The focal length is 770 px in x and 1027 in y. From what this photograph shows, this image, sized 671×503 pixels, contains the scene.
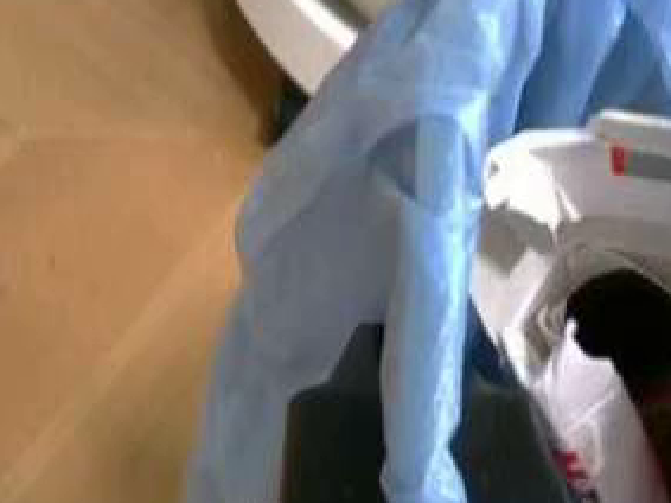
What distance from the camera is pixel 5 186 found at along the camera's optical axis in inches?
21.22

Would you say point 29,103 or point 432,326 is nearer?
point 432,326

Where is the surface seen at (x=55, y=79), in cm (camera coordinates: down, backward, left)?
(-9.6, -59.5, 21.2)

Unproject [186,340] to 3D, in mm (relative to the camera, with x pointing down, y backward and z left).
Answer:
(45, -510, 99)

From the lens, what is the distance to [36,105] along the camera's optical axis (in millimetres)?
579

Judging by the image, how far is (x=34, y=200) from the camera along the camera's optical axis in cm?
53.8

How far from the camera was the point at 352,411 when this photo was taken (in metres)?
0.117

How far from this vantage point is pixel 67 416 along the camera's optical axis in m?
0.466

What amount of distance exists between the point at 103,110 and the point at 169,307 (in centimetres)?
14.3

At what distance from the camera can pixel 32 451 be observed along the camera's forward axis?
45.1cm

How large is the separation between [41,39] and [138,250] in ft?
0.558

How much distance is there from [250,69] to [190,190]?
0.358 ft

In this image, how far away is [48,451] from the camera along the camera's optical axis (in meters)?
0.453

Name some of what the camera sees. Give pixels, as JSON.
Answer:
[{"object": "crinkly light-blue bag", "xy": [387, 269]}]

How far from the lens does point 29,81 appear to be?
0.588 metres

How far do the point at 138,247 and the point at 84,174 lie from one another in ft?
0.203
